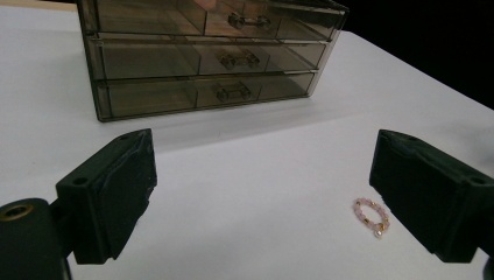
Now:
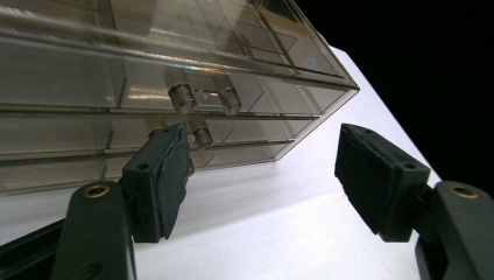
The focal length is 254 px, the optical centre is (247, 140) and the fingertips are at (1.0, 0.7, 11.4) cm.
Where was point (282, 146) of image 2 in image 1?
[310, 78]
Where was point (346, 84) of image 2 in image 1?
[337, 7]
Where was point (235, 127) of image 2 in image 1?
[271, 56]
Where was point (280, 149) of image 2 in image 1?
[309, 83]
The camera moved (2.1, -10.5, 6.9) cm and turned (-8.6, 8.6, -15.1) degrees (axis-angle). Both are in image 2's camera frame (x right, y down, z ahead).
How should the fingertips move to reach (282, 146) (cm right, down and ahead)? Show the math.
In image 1: (310, 78)
Lens distortion: small
Without the rotation = (310, 78) rotated by (8.6, -8.6, 15.1) degrees = (292, 53)
Parallax in y = 53 − 146 = -93 px
Pixels from centre = 53 − 140 = -87 px
Depth = (focal length × move down − pixels from centre × move ahead) / parallax = (254 × (-10.5) − (-87) × 6.9) / (-93) = (-2667 − (-600.3)) / (-93) = -2066.7 / (-93) = 22.2 cm
Right of the camera = (x − centre x) × depth / focal length = (282 − 247) × 22.2 / 254 = 3.1 cm
Down from the camera = (y − centre y) × depth / focal length = (146 − 140) × 22.2 / 254 = 0.5 cm
Offset = (right, down, depth) − fingertips = (3.1, 0.5, 22.2) − (1.0, 0.7, 11.4) = (2.1, -0.2, 10.8) cm
Between the fingers? no
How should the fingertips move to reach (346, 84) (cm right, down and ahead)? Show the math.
In image 1: (337, 7)
Lens distortion: small
Without the rotation = (337, 7) rotated by (8.6, -8.6, 15.1) degrees = (339, -12)
Parallax in y = -12 − 84 = -96 px
Pixels from centre = -12 − 140 = -152 px
Depth = (focal length × move down − pixels from centre × move ahead) / parallax = (254 × (-10.5) − (-152) × 6.9) / (-96) = (-2667 − (-1048.8)) / (-96) = -1618.2 / (-96) = 16.9 cm
Right of the camera = (x − centre x) × depth / focal length = (346 − 247) × 16.9 / 254 = 6.6 cm
Down from the camera = (y − centre y) × depth / focal length = (84 − 140) × 16.9 / 254 = -3.7 cm
Offset = (right, down, depth) − fingertips = (6.6, -3.7, 16.9) − (1.0, 0.7, 11.4) = (5.6, -4.4, 5.5) cm
Between the fingers? no
